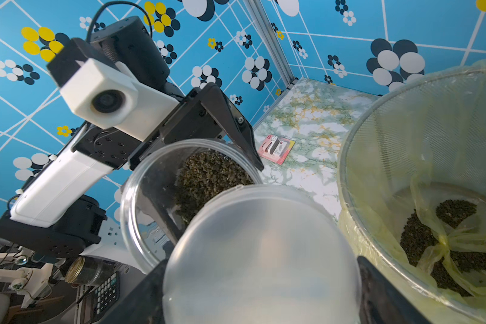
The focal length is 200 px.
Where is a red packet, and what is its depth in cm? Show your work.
Pixel: (273, 151)
Edge pixels: (268, 159), (281, 137)
Size in the image = √((281 - 268)² + (159 - 137)²) = 26 px
True size ≈ 9.3 cm
Distance from the camera = focal length · true size / size in the image = 200 · 9.3 / 26 = 71.5 cm
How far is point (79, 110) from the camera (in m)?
0.126
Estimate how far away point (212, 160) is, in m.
0.186
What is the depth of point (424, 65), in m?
0.463
